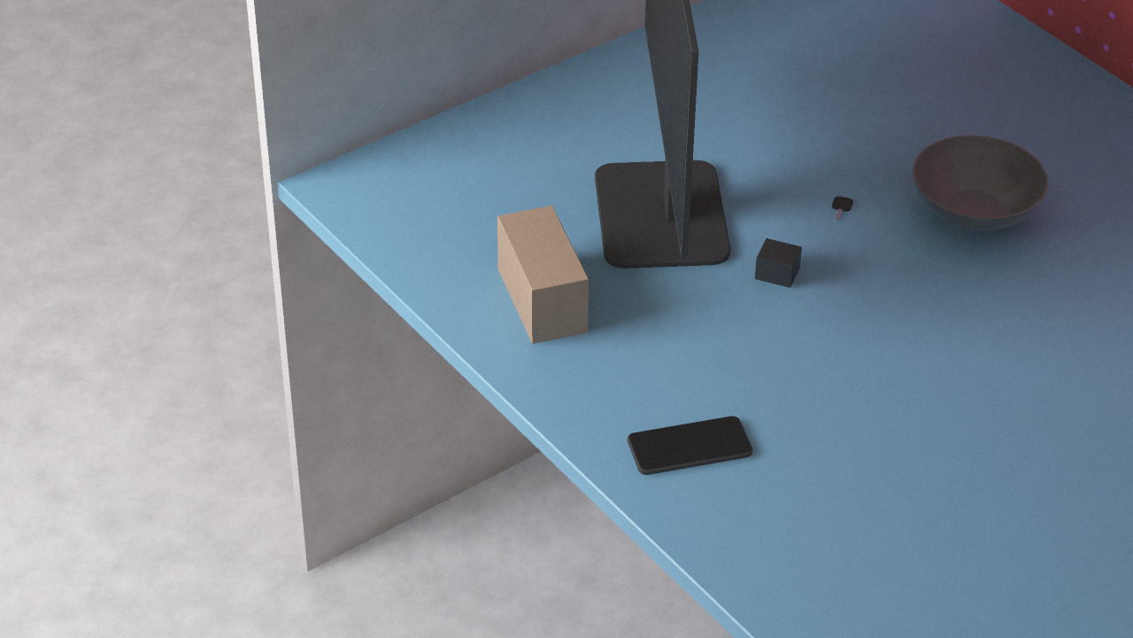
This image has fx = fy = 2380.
In this picture, how far from the camera is the key at (842, 206)? 3.28 m
Please determine whether the point at (515, 26) is closer to the camera than the phone at (689, 445). no
How far off is the bowl at (979, 182) from whoever took this picture? 3.31 m
Which of these is closer to the viewer: the point at (689, 453) or the point at (608, 39)? the point at (689, 453)
